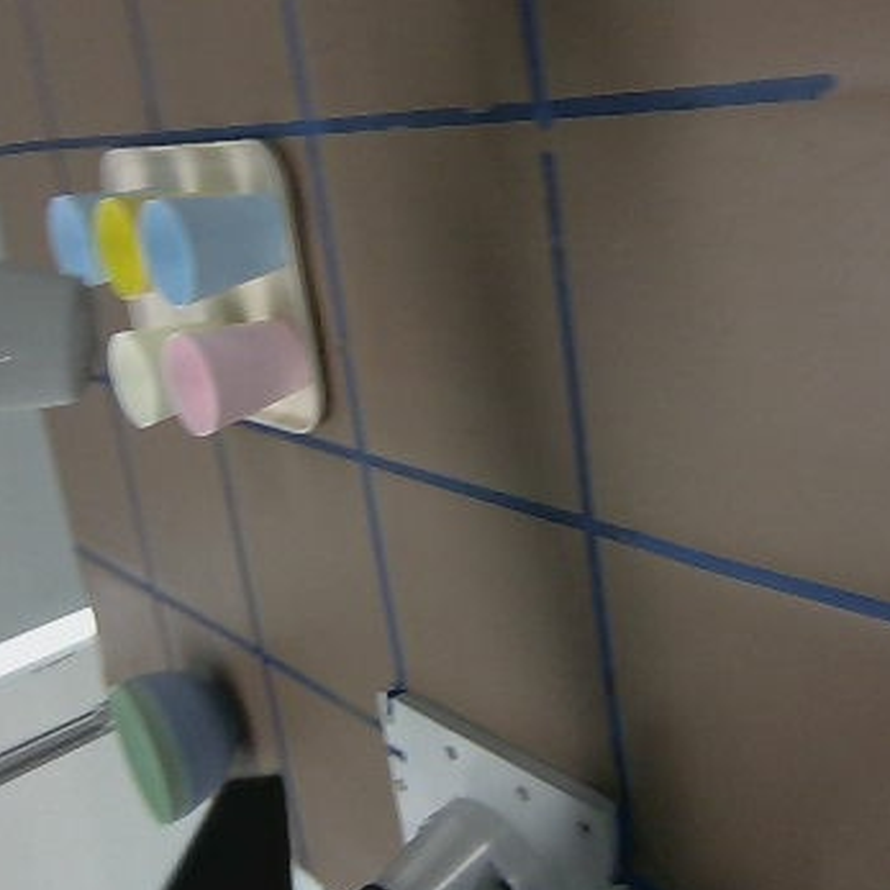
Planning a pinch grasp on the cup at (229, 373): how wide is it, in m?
Somewhere near 0.064 m.

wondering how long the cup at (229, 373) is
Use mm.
It's about 102 mm long.

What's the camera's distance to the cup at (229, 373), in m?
I'd estimate 0.836 m.

